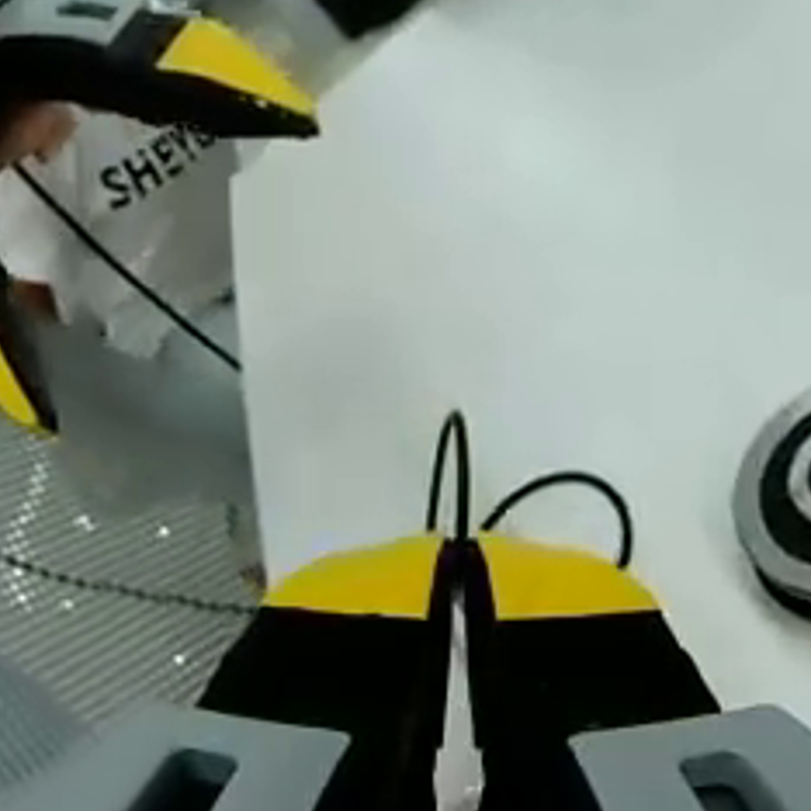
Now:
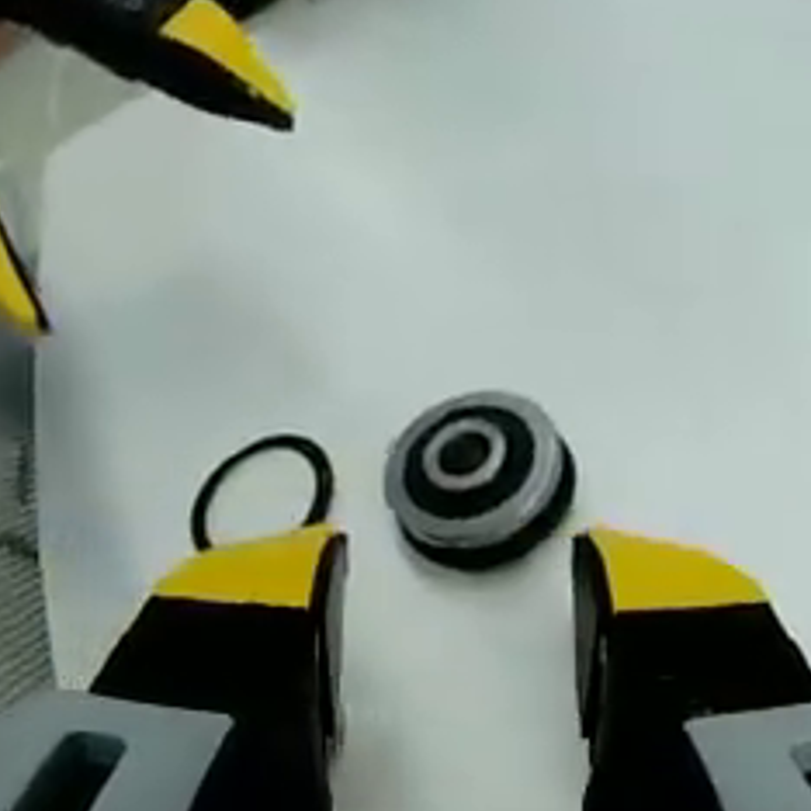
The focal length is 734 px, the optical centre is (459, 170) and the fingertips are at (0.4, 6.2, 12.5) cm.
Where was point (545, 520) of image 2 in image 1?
out of view
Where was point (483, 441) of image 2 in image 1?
out of view
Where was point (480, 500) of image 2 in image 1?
out of view
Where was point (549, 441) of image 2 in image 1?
out of view
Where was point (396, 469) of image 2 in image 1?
[749, 497]
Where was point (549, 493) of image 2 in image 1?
out of view
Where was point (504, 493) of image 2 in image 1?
out of view
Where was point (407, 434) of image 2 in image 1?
[757, 452]
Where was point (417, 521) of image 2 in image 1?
[779, 564]
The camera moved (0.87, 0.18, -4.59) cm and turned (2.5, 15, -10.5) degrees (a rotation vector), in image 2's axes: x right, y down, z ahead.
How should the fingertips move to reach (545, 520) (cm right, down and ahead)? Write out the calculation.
In image 1: out of view, so can't triangulate
Estimated depth ≈ 14.5 cm
Right of the camera ≈ 1.9 cm
Down from the camera ≈ 7.6 cm
Offset = (right, down, depth) - fingertips = (1.9, 7.6, 14.5) - (0.4, 6.2, 12.5) = (1.5, 1.4, 2.0) cm
Between the fingers? no
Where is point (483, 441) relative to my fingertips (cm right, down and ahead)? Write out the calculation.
In image 1: out of view, so can't triangulate
Estimated depth ≈ 16.0 cm
Right of the camera ≈ 0.5 cm
Down from the camera ≈ 6.2 cm
Offset = (right, down, depth) - fingertips = (0.5, 6.2, 16.0) - (0.4, 6.2, 12.5) = (0.1, 0.0, 3.5) cm
Between the fingers? no
